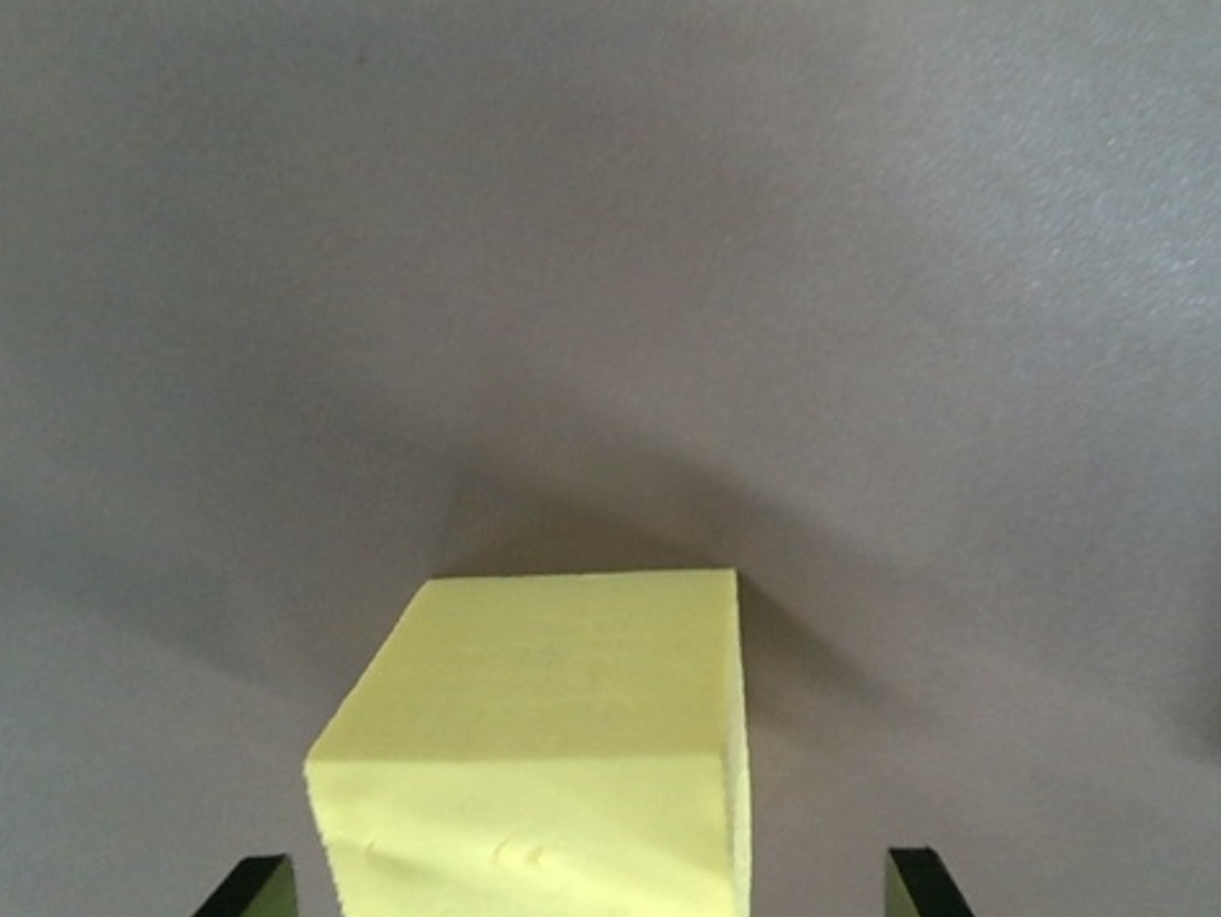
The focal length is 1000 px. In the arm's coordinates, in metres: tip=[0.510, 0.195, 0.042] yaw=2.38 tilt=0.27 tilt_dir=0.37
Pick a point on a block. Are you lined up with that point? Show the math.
Block: pixel (529, 779)
Spot straight below the gripper: (592, 869)
Gap right in the image ≈ -0.006 m
Gap up in the image ≈ 0.026 m
Image right, in the arm's axes = (cos(yaw), sin(yaw)) = (cos(2.38), sin(2.38)) = (-0.724, 0.690)
Image up, in the arm's axes = (-sin(yaw), cos(yaw)) = (-0.690, -0.724)
Move = gap right * image right + gap up * image up = -0.006 * (-0.724, 0.690) + 0.026 * (-0.690, -0.724) = (-0.014, -0.023) m
Target = tip + move = (0.510, 0.195) + (-0.014, -0.023) = (0.496, 0.172) m
Distance to move = sqrt((-0.014)^2 + (-0.023)^2) = 0.027 m
Lined up (within 0.02 m)? 0.027 >= 0.02, so no
